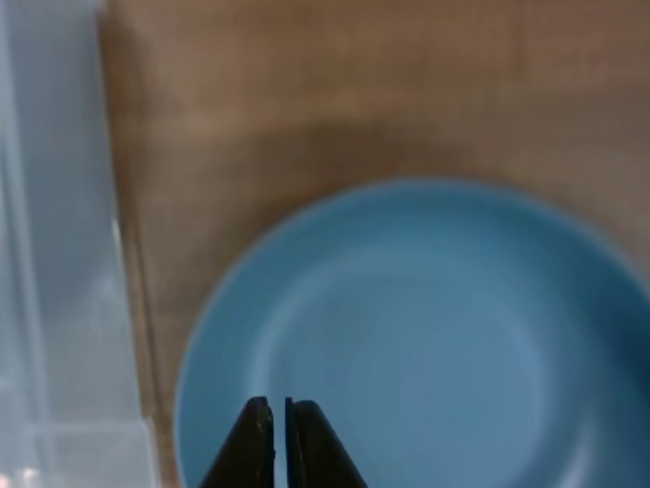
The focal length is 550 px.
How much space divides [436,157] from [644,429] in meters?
0.144

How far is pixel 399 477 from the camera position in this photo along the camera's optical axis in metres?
0.267

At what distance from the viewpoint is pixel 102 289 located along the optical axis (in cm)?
26.4

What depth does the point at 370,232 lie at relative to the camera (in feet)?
0.824

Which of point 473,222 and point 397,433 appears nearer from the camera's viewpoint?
point 473,222

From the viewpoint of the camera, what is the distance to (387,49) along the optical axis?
251 millimetres

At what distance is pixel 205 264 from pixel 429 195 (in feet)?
0.363

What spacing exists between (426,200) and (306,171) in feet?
0.188

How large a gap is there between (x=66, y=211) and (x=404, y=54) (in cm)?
17.8

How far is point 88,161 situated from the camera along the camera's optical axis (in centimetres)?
25.7

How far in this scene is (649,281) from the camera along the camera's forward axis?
0.832 feet

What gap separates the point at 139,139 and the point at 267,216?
0.074 m

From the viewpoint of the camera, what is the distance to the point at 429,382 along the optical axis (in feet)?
0.860

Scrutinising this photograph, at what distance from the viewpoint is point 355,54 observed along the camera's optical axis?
0.252 metres

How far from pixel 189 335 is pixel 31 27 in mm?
170

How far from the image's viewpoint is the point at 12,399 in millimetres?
270

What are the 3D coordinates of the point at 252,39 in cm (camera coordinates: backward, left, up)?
(-25.4, 3.4, 9.7)

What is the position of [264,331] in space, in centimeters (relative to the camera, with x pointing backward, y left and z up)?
(-25.9, 2.9, -4.1)

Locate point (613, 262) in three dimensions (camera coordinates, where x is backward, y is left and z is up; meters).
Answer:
(-0.230, -0.117, -0.007)
